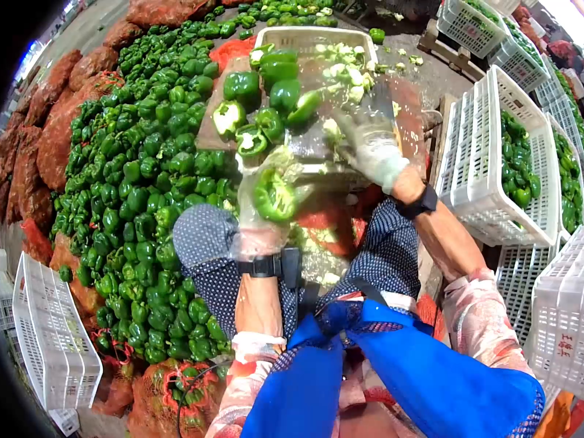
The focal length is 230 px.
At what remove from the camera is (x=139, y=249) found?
0.619 metres

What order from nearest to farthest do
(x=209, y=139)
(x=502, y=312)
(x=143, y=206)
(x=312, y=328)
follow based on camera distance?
(x=502, y=312) → (x=312, y=328) → (x=209, y=139) → (x=143, y=206)

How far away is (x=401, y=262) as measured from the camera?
457 mm

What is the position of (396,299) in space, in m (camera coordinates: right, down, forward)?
(0.213, 0.168, 0.409)

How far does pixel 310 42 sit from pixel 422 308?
3.012ft

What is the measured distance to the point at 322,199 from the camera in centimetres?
65.0

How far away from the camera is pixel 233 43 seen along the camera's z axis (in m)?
0.722

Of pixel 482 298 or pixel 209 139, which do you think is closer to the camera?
pixel 482 298

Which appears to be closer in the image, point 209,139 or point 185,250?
point 185,250

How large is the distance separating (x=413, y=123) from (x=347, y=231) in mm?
391

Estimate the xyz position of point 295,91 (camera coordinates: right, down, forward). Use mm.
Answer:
(0, -252, 395)

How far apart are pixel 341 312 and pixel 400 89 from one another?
0.561m

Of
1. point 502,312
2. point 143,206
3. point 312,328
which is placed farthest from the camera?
point 143,206

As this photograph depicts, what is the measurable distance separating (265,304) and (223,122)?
361 mm

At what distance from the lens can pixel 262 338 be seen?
1.022 ft

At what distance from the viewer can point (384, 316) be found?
0.333m

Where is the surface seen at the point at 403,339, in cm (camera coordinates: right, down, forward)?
(11.6, 13.1, 19.6)

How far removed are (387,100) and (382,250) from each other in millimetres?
365

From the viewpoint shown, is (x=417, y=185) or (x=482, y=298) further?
(x=417, y=185)

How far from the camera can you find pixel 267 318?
327 mm

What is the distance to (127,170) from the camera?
0.573m

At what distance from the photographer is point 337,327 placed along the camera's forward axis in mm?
333

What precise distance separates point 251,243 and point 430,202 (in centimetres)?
26.5
